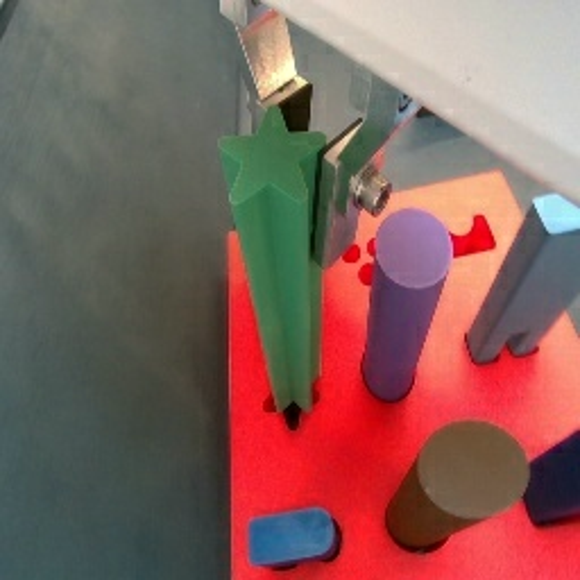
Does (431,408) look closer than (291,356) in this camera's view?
No

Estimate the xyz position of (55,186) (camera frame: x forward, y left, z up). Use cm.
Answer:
(24.8, 16.0, 5.6)

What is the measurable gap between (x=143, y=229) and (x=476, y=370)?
0.839 feet

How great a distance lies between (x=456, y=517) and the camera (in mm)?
112

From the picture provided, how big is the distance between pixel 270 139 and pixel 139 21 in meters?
0.341

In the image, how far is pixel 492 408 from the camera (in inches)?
8.52

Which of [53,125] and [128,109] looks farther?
[128,109]

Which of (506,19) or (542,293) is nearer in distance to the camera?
(506,19)

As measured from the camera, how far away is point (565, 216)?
0.147 metres

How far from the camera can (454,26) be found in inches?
2.51

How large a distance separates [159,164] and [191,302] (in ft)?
0.340

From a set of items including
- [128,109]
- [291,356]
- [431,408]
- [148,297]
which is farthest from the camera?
[128,109]

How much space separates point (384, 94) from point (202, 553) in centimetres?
23.1

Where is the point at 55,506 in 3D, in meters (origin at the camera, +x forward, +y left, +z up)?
(0.187, 0.122, -0.086)

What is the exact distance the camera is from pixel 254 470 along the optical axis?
0.222m

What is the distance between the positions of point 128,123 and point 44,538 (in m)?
0.245

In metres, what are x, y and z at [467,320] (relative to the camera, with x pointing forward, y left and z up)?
(0.241, -0.126, -0.014)

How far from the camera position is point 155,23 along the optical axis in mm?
384

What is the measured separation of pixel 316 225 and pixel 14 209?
21.0 cm

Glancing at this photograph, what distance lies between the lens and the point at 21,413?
191 millimetres

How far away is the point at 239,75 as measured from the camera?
1.550 ft

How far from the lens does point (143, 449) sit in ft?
0.746

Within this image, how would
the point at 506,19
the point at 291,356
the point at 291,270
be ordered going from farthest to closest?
the point at 291,356 > the point at 291,270 > the point at 506,19
